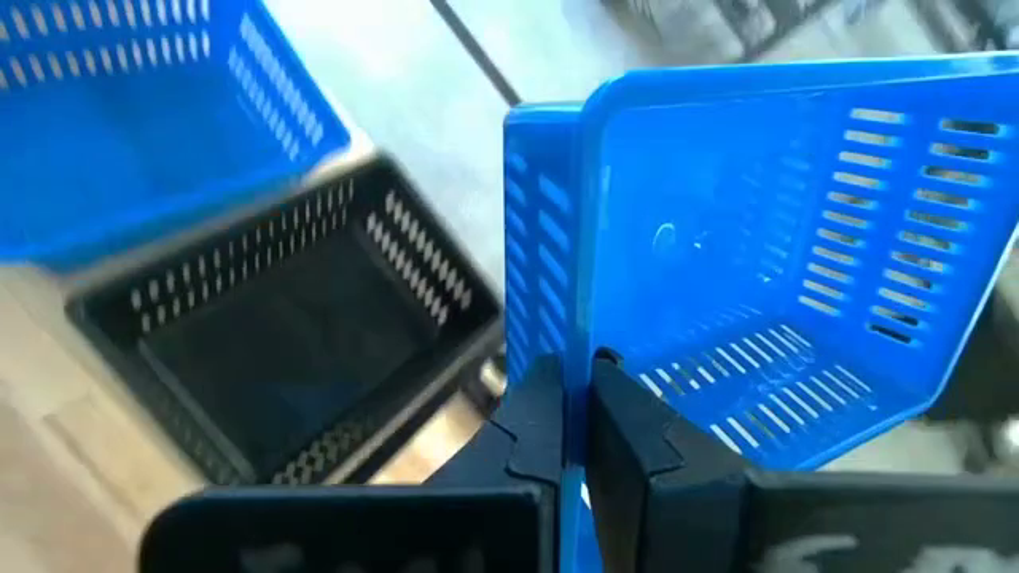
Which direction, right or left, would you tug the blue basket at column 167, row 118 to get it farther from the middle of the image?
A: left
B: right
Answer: A
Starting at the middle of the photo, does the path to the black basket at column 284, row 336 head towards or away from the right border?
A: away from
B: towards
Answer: A
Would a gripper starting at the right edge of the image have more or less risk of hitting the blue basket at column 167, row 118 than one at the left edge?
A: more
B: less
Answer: B
